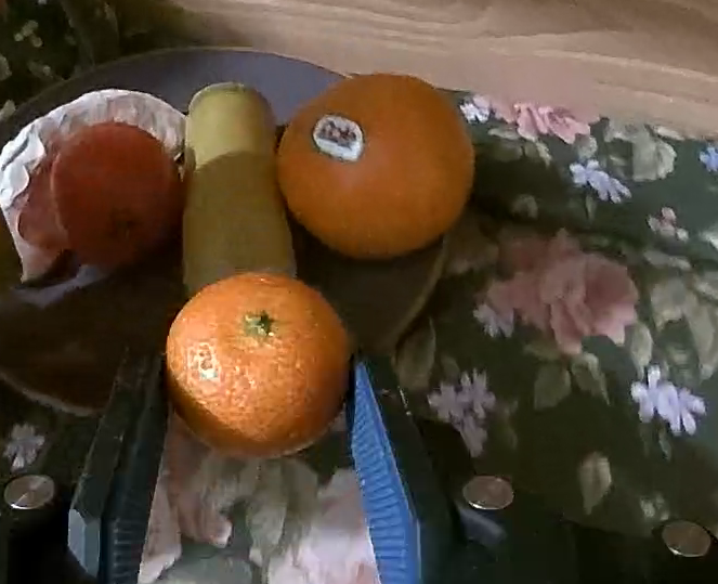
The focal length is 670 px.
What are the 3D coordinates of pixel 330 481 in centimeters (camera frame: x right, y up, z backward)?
(-0.7, -5.6, -19.2)

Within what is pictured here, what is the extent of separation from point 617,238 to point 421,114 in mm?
109

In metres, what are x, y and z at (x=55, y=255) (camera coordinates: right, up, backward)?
(-0.110, 0.012, -0.227)

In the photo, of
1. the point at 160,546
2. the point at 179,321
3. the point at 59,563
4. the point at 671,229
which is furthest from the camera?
the point at 671,229

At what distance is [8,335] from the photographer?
7.98 inches

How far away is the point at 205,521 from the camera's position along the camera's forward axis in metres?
0.181

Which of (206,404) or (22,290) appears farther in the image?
(22,290)

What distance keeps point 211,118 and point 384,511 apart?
0.613 ft

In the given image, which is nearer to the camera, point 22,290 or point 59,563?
point 59,563

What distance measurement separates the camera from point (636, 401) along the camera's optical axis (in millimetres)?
213

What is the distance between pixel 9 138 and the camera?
25.3 centimetres

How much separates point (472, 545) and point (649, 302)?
19.1cm

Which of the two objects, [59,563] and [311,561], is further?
[311,561]

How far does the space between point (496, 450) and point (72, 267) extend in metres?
0.160

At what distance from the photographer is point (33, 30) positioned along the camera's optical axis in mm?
278

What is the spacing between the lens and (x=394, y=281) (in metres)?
0.224

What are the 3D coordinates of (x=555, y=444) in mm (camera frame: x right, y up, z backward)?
(63, -49, -204)

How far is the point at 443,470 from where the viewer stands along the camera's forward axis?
87 mm

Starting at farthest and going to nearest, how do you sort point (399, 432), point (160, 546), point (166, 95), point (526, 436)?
point (166, 95)
point (526, 436)
point (160, 546)
point (399, 432)

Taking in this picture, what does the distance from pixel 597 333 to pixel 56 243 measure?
0.198 metres

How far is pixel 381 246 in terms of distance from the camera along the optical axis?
211 millimetres

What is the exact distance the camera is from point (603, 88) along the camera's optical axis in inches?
11.80

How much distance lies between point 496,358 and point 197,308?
0.133m
